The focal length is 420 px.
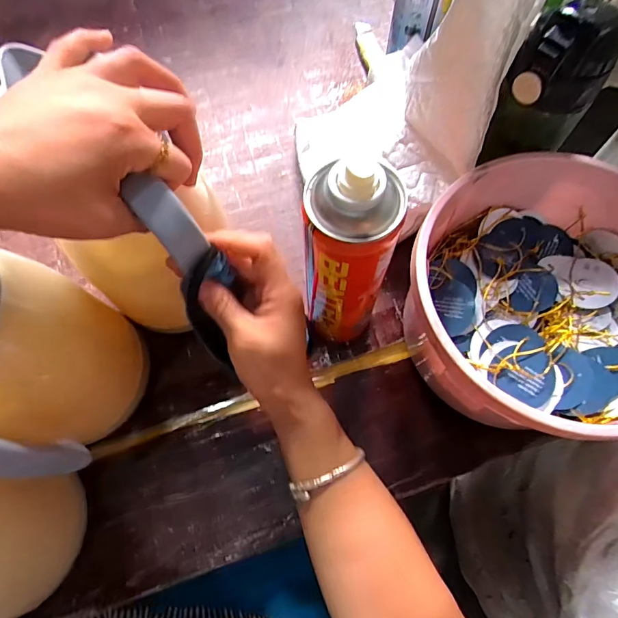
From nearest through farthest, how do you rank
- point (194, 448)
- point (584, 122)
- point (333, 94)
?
1. point (194, 448)
2. point (333, 94)
3. point (584, 122)

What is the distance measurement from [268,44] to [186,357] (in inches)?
18.07

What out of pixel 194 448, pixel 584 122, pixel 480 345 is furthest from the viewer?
pixel 584 122

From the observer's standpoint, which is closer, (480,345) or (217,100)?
(480,345)

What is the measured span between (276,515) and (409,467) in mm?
129

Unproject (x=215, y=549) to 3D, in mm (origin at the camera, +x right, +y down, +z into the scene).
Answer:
(-82, 211, 364)

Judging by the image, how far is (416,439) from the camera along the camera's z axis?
0.396 meters

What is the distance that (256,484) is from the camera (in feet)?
1.253

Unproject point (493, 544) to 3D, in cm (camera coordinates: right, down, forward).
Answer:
(26.5, 33.7, 59.6)

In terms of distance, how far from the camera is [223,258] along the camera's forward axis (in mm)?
282

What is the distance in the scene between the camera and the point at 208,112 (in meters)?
0.544

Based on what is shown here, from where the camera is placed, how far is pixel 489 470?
604 millimetres

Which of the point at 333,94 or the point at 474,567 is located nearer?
the point at 333,94

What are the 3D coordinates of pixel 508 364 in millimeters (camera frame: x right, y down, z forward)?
(161, 45, 335)

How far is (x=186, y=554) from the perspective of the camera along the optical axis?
0.363m

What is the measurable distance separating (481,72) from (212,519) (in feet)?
1.391

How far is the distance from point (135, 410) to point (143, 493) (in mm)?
75

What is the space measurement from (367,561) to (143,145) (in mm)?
321

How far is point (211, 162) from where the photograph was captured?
20.08 inches

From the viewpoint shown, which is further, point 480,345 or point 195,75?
point 195,75

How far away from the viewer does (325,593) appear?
321mm

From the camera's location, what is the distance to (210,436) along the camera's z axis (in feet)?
1.306
